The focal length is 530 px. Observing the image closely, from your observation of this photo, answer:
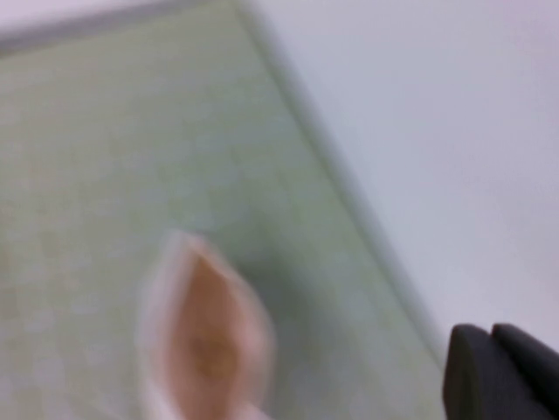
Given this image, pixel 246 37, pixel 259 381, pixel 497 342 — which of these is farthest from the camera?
pixel 246 37

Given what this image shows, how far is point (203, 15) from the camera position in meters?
0.683

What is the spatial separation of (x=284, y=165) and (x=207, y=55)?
0.584ft

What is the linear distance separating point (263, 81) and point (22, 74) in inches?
10.72

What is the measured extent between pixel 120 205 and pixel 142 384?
0.182 m

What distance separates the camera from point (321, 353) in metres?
0.504

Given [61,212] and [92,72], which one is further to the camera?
[92,72]

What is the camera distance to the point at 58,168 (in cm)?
54.9

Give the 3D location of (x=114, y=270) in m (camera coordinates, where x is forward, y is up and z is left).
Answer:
(0.509, -0.047, 0.156)

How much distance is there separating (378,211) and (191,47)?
11.96 inches

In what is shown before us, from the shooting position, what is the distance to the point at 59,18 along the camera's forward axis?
0.659 metres

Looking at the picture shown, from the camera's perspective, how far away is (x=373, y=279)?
0.548m

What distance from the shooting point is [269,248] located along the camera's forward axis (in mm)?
547

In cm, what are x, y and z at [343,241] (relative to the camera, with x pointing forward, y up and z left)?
(56.4, -2.1, -7.0)

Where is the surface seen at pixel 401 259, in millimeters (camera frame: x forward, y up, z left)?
(565, -40, -131)

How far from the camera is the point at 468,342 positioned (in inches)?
4.14

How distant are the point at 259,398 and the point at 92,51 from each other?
1.439 ft

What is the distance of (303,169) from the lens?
59.7cm

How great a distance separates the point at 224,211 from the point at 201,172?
52 millimetres

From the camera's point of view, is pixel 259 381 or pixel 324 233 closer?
pixel 259 381

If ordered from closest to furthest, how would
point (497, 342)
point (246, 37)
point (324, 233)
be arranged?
point (497, 342), point (324, 233), point (246, 37)

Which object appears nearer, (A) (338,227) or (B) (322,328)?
(B) (322,328)

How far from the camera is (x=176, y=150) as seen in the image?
0.582 meters
